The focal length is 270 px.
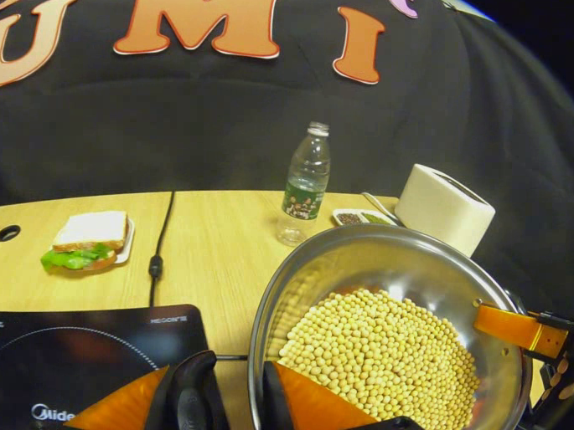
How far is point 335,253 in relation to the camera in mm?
232

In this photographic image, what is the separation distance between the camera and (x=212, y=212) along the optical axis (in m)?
0.539

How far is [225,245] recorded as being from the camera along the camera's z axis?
442mm

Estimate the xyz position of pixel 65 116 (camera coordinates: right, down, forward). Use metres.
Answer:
(-0.472, -0.288, 0.420)

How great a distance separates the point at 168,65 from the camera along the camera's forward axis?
1.524ft

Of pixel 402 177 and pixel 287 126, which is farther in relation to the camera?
pixel 402 177

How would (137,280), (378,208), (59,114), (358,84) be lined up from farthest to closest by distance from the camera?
(378,208)
(358,84)
(59,114)
(137,280)

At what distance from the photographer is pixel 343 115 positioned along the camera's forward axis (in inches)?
26.02

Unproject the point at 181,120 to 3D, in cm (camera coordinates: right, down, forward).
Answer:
(-22.8, -26.1, 55.7)

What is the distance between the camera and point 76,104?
0.419 m

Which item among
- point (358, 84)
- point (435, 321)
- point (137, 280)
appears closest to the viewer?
point (435, 321)

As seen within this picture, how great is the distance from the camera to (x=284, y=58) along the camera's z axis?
52.3 cm

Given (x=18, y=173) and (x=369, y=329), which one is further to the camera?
(x=18, y=173)

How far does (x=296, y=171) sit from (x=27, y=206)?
25.14 inches

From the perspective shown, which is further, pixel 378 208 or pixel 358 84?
pixel 378 208

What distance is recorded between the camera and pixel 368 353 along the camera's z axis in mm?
201

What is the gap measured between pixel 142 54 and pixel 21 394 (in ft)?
2.213

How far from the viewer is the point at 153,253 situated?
38.1cm

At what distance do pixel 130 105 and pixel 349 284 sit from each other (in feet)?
1.917

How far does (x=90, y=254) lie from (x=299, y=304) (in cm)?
30.1

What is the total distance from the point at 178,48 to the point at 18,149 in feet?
1.572

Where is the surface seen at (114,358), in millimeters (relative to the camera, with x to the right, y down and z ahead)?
(-146, 144, 167)

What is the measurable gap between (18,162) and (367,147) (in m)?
0.957
